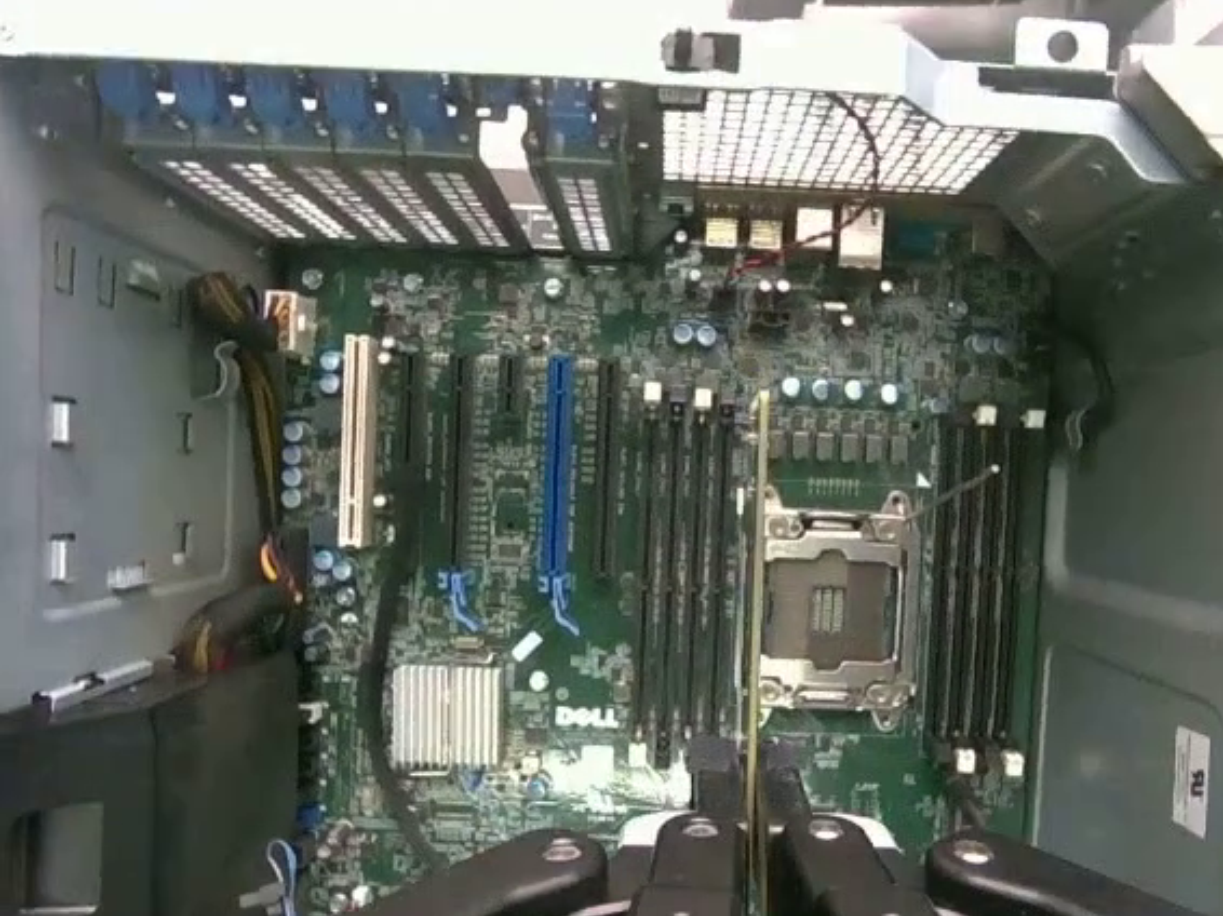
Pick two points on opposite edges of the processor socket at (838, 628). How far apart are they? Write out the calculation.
Physical size ≈ 8.3 cm
Edges: (836, 710), (843, 513)
Size in pixels = √((843 − 836)² + (710 − 513)²) = 197 px
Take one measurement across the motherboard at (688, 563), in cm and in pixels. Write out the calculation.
Physical size ≈ 30.4 cm
Edges: (312, 582), (1037, 547)
Size in pixels = √((1037 − 312)² + (582 − 547)²) = 726 px
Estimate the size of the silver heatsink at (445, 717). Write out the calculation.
Physical size ≈ 4.6 cm
Edges: (392, 717), (502, 717)
Size in pixels = 502 − 392 = 110 px
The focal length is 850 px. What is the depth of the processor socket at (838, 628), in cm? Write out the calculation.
Distance = focal length × physical size ÷ size in pixels = 850 × 8.3 ÷ 197 = 35.8 cm
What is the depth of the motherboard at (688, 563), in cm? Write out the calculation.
Distance = focal length × physical size ÷ size in pixels = 850 × 30.4 ÷ 726 = 35.6 cm
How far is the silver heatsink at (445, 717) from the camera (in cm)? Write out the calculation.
Distance = focal length × physical size ÷ size in pixels = 850 × 4.6 ÷ 110 = 35.5 cm
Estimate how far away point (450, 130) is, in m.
0.25
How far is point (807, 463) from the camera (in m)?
0.36
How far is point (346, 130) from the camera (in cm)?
24.4
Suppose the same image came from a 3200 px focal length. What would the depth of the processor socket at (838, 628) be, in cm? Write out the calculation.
Distance = focal length × physical size ÷ size in pixels = 3200 × 8.3 ÷ 197 = 134.8 cm
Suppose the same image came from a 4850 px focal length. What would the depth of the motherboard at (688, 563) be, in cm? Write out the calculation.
Distance = focal length × physical size ÷ size in pixels = 4850 × 30.4 ÷ 726 = 203.1 cm
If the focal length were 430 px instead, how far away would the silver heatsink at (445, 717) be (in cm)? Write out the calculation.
Distance = focal length × physical size ÷ size in pixels = 430 × 4.6 ÷ 110 = 18.0 cm
